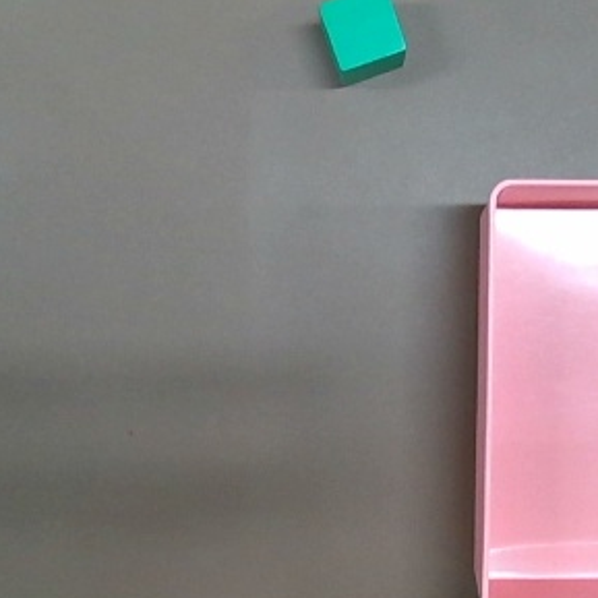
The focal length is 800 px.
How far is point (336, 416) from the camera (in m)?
0.635
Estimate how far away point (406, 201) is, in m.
0.614
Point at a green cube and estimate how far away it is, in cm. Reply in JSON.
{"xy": [363, 30], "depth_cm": 55.0}
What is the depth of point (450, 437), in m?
0.637
